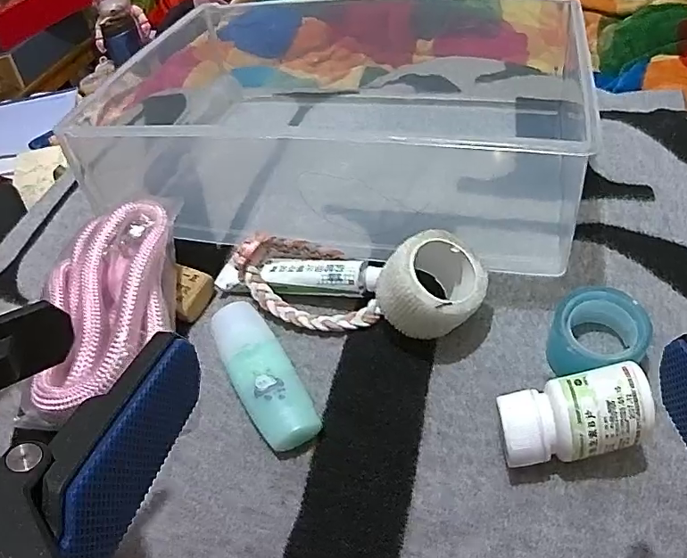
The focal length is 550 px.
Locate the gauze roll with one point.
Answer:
(431,283)

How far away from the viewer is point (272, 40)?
0.349m

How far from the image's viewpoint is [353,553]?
0.167 meters

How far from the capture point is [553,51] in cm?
29.6

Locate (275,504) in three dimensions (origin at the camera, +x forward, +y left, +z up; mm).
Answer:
(184, 26, -81)

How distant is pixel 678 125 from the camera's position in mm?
284

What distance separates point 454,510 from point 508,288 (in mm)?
101

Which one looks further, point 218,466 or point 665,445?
point 218,466

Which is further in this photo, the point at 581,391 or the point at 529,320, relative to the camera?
the point at 529,320

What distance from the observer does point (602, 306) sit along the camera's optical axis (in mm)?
198

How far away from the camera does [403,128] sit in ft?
1.068

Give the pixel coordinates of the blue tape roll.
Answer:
(596, 332)

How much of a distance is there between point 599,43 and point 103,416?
80.2 centimetres

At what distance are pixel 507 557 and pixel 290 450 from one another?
0.084 metres

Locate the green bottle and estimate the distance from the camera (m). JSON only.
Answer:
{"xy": [266, 387], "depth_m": 0.203}

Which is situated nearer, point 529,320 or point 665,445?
point 665,445

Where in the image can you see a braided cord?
[325, 323]

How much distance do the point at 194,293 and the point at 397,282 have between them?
100 mm

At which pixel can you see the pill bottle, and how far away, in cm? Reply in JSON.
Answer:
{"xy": [575, 410], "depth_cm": 15.8}

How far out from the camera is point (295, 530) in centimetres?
17.6

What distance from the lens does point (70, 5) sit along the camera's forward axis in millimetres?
1082

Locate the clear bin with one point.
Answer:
(329,130)

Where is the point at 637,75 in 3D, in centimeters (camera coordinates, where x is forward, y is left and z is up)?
(55.1, -34.5, 23.4)
